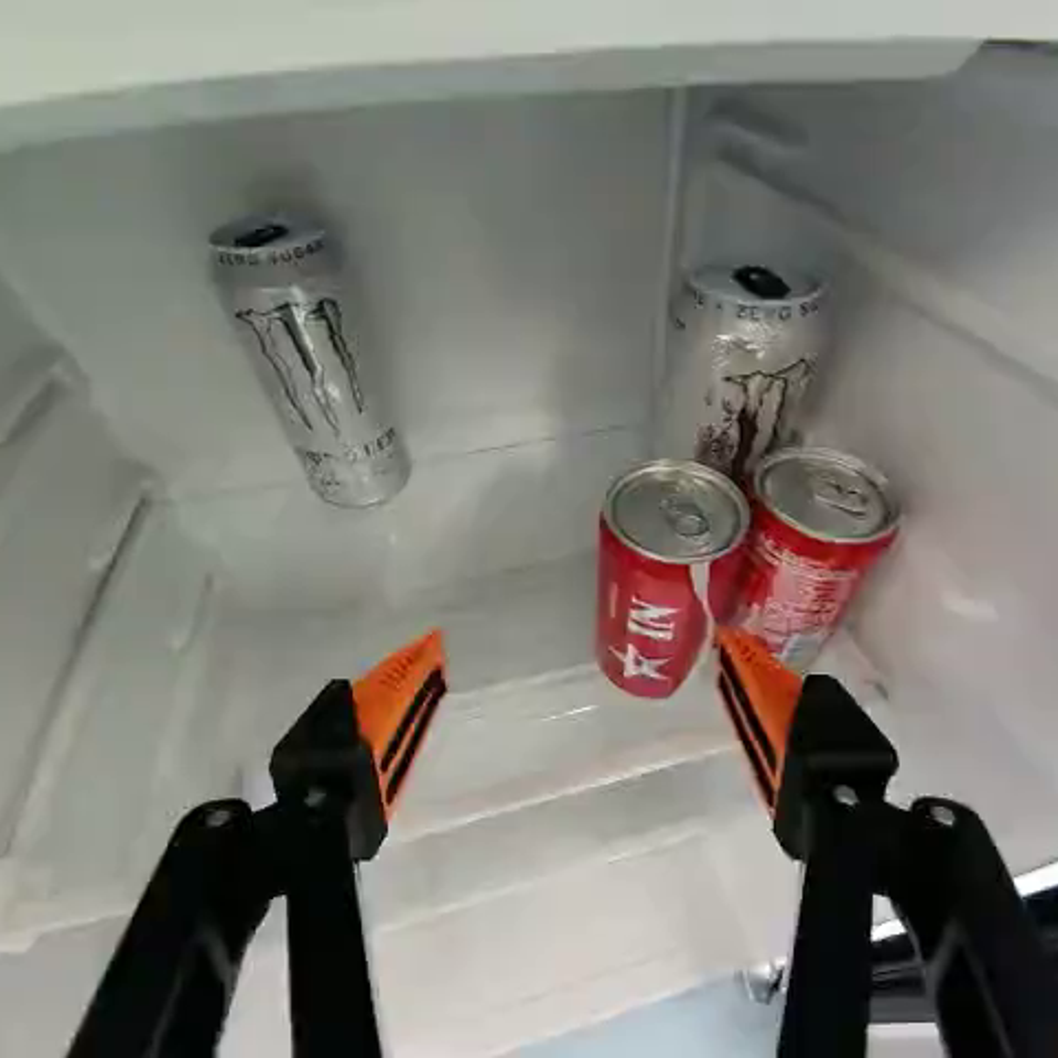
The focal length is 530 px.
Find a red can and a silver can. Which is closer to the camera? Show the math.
Red can: pixel (675, 516), depth ≈ 19.5 cm
Silver can: pixel (274, 258), depth ≈ 23.5 cm
Comparison: 19.5 < 23.5
Answer: red can
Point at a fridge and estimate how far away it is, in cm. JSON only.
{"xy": [106, 589], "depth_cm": 29.9}
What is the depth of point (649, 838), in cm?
37.2
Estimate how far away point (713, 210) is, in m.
0.298
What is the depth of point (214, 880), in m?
0.102
